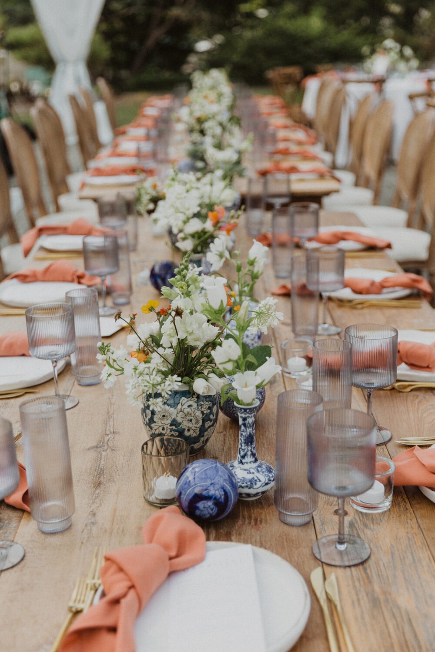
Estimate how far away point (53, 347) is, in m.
1.38
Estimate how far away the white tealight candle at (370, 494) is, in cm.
110.8
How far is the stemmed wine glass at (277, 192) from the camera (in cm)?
265.4
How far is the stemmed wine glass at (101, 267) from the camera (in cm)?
185.1
